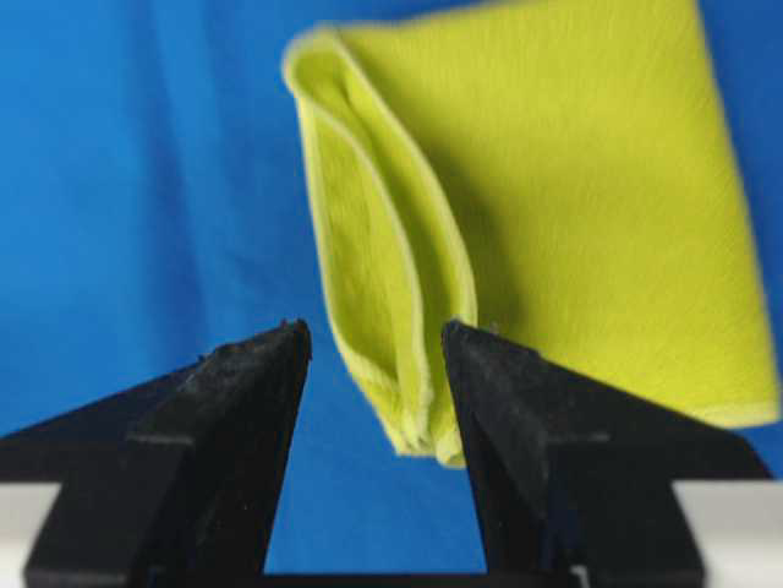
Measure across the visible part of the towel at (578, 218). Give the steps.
Real span ≈ 13.8 cm
Opposite edges: (319, 255), (743, 195)
Apparent span = sqrt((743 - 319)^2 + (255 - 195)^2) = 428 px
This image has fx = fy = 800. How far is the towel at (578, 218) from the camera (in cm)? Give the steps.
Distance from the camera = focal length * real span / apparent span = 800 * 13.8 / 428 = 25.8 cm
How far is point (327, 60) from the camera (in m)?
0.260
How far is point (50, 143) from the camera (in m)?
0.306
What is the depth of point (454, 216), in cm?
25.7
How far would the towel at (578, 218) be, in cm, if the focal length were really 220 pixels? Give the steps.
Distance from the camera = focal length * real span / apparent span = 220 * 13.8 / 428 = 7.1 cm
